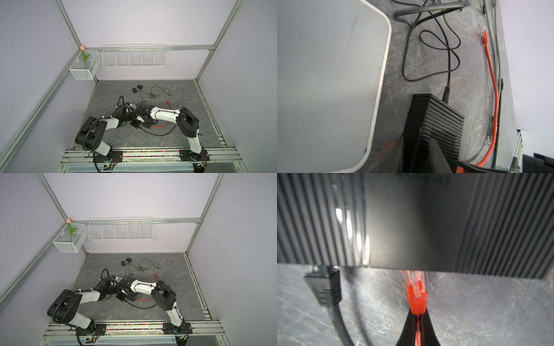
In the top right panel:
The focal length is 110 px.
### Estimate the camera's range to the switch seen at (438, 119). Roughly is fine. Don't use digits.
ten centimetres

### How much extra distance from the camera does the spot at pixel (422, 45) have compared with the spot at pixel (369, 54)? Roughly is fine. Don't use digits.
seven centimetres

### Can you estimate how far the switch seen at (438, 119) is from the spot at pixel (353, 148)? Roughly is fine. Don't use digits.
seven centimetres

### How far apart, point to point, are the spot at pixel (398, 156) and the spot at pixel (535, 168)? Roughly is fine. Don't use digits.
thirteen centimetres

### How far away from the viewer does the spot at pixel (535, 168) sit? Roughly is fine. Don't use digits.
ten centimetres

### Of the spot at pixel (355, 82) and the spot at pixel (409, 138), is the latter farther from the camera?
yes

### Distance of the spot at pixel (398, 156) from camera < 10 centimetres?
yes

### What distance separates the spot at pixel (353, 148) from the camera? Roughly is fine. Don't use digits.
seven centimetres

